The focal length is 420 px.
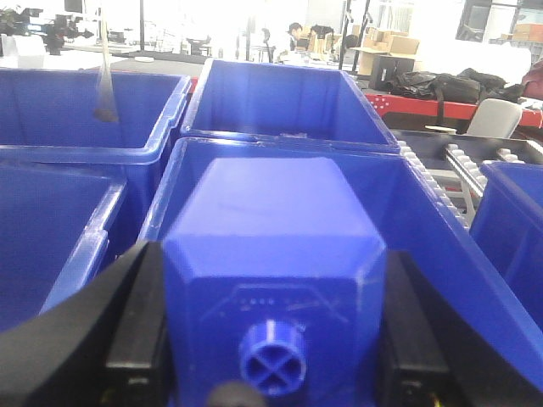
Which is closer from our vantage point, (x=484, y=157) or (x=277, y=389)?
(x=277, y=389)

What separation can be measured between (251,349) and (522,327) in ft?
1.215

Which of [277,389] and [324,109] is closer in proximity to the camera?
[277,389]

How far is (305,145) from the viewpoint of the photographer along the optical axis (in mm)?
635

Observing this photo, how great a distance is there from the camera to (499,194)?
0.604 meters

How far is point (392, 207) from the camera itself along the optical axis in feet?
2.124

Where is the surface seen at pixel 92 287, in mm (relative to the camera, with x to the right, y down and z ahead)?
(-36, 22, 89)

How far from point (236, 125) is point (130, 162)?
0.597m

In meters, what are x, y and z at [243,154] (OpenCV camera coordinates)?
(-0.028, -0.044, 0.621)

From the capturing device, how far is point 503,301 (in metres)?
0.383

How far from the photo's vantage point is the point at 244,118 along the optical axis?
1.074m

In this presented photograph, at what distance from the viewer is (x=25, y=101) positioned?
30.69 inches

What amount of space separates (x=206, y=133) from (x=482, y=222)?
0.439m

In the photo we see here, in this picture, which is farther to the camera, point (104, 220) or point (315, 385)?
point (104, 220)

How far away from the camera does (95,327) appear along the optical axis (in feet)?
0.243

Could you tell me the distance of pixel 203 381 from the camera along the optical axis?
0.273 ft

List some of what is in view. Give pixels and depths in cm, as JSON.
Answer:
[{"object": "small round knob", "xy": [271, 359], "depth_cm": 7.6}, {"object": "similar blue block", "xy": [271, 238], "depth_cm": 8.1}]

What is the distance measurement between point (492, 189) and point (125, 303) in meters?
0.644
